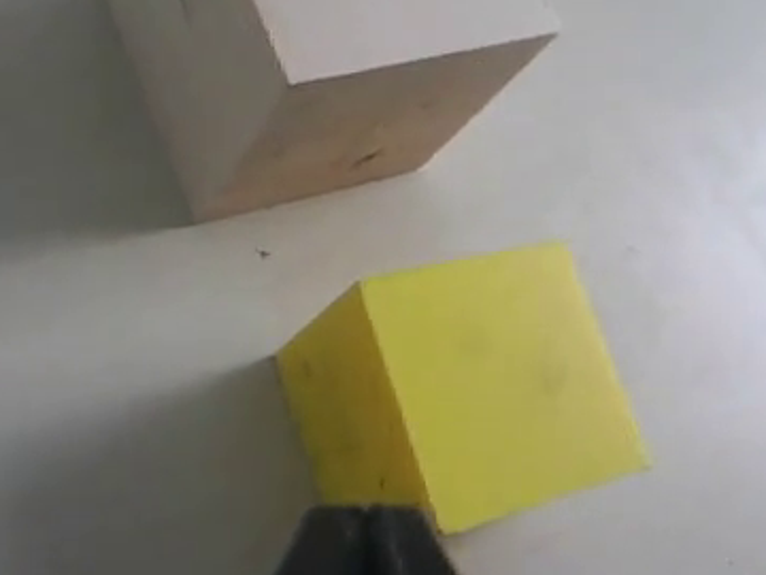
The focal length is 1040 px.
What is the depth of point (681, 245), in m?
0.362
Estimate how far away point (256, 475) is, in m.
0.275
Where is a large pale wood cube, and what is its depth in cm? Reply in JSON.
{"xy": [328, 3], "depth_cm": 23.4}
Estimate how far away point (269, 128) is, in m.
0.244
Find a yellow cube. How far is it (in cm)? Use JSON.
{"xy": [456, 390], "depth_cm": 23.5}
